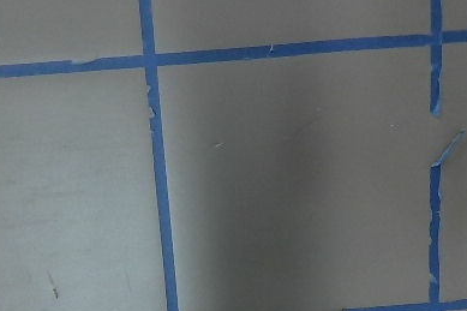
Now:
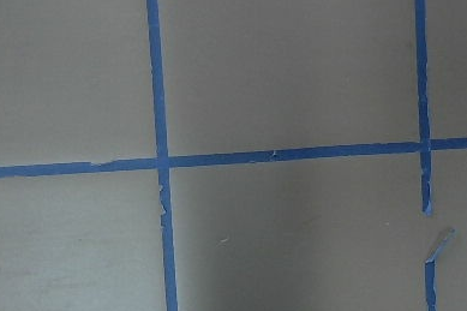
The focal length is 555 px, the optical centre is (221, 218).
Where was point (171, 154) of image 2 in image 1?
[158, 51]
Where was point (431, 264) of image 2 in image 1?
[437, 169]
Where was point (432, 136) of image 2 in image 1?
[445, 27]
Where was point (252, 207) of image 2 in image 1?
[248, 108]
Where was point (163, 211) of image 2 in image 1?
[152, 114]
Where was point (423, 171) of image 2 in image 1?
[432, 67]
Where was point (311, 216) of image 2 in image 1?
[311, 118]
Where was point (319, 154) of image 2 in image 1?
[321, 49]
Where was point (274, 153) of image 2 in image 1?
[271, 48]
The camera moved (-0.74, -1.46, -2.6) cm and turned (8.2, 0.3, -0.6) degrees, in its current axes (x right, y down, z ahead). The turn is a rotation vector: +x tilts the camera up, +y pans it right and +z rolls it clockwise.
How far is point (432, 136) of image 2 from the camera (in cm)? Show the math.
In image 1: (445, 27)
Lens distortion: small
Without the rotation = (445, 27) rotated by (-8.2, -0.3, 0.6) degrees = (435, 115)
Disparity in y = 115 - 136 = -21 px
Pixels from centre = 115 - 218 = -103 px
Depth = (focal length · move down - pixels from centre · move ahead) / disparity = (555 · (-1.46) - (-103) · (-2.6)) / (-21) = (-810.3 - 267.8) / (-21) = -1078.1 / (-21) = 51.3 cm
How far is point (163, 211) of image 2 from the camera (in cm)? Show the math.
In image 1: (152, 114)
Lens distortion: small
Without the rotation = (152, 114) rotated by (-8.2, -0.3, 0.6) degrees = (151, 194)
Disparity in y = 194 - 211 = -17 px
Pixels from centre = 194 - 218 = -24 px
Depth = (focal length · move down - pixels from centre · move ahead) / disparity = (555 · (-1.46) - (-24) · (-2.6)) / (-17) = (-810.3 - 62.4) / (-17) = -872.7 / (-17) = 51.3 cm
